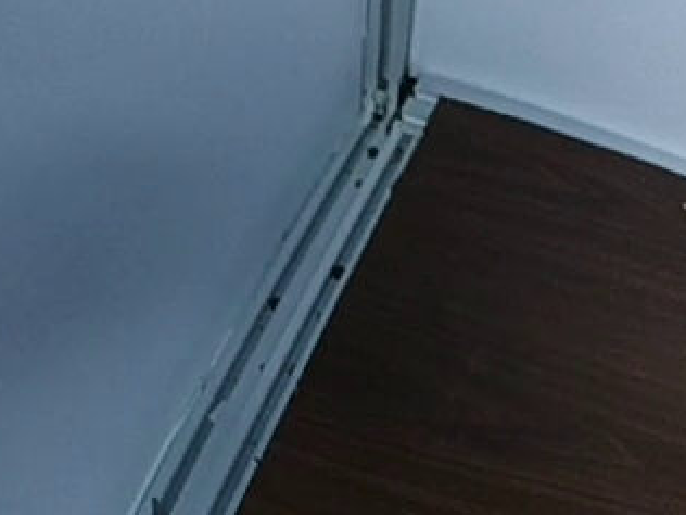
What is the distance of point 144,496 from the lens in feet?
1.20

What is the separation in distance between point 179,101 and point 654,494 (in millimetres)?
320

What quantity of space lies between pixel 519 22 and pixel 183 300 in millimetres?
318

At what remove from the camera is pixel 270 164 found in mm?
435

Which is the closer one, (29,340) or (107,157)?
(29,340)

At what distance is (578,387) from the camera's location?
1.326 feet

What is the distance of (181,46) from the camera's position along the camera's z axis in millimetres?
307

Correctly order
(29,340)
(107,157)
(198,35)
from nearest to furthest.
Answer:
(29,340) < (107,157) < (198,35)

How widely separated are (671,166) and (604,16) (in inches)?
5.00

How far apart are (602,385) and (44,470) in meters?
0.30

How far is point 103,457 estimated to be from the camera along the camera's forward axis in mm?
325

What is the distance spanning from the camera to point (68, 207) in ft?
0.87

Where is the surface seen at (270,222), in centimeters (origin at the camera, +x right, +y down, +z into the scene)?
(-4.5, -2.2, 45.3)

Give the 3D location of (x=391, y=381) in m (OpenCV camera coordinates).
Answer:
(0.027, 0.070, 0.409)

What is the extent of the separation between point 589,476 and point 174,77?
0.29m

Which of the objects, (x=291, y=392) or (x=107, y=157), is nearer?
(x=107, y=157)

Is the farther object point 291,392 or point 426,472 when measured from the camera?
point 291,392

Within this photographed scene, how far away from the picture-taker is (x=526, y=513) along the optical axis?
360 mm

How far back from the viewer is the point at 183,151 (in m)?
0.34

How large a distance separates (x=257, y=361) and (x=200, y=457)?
0.07 m

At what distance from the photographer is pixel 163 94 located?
1.010 feet

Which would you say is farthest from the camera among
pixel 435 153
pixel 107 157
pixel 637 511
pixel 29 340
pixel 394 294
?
pixel 435 153

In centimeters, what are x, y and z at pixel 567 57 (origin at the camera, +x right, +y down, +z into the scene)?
(16.4, -15.1, 51.5)
